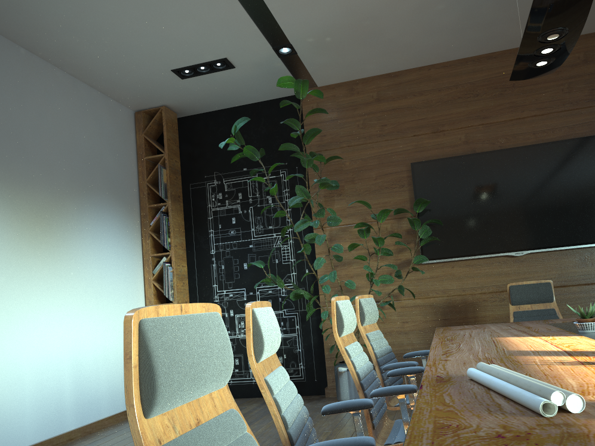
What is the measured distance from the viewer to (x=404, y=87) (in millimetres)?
6277

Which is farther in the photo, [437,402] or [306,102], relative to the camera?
[306,102]

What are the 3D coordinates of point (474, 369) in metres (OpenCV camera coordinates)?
(0.58, 0.48, 1.72)

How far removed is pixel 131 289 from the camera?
20.4 feet

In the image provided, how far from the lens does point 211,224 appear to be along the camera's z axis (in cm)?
685

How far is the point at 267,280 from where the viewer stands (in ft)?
19.4

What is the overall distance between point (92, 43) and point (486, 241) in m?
4.46

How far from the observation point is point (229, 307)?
6638mm

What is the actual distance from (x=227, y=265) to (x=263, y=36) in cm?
283

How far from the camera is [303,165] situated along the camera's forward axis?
16.5ft

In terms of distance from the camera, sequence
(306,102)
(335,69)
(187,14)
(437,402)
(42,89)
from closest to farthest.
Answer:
(437,402) < (187,14) < (42,89) < (335,69) < (306,102)

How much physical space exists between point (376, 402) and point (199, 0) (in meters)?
3.59

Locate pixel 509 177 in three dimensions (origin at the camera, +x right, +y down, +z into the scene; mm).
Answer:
(2295, -496, 5770)

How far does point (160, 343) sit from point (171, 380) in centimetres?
7

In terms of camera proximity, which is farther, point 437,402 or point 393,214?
point 393,214

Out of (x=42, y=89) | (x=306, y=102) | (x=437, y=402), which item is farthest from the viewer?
(x=306, y=102)

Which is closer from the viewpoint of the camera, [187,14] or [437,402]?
[437,402]

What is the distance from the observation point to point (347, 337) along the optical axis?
2.84 meters

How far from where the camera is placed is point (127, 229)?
6.31 meters

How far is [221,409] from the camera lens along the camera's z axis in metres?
1.22

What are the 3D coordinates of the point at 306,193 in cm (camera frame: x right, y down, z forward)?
(9, -28, 504)

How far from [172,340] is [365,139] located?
552cm

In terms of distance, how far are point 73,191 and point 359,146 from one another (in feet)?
10.6
